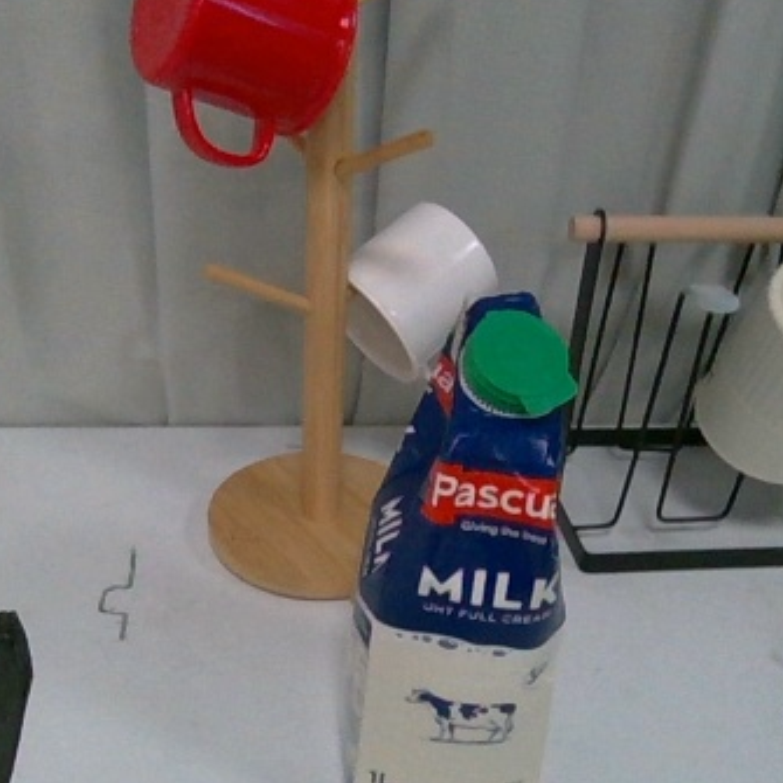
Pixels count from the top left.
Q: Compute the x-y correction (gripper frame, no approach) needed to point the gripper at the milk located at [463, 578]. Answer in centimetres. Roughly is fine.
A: right 4 and down 11
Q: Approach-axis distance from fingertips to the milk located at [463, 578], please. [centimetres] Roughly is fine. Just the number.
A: 15
